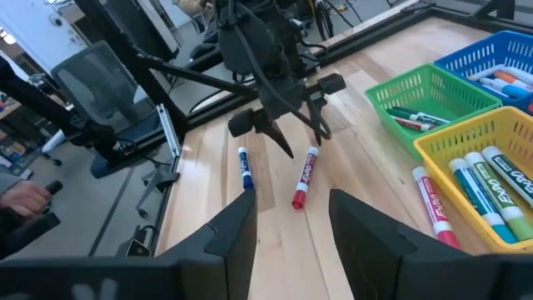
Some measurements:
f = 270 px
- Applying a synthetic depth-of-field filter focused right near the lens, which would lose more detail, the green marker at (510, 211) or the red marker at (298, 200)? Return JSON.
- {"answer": "the red marker"}
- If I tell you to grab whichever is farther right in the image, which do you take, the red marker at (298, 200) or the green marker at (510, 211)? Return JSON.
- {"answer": "the green marker"}
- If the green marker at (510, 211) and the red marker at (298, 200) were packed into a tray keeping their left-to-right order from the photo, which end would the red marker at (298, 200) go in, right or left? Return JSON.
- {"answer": "left"}
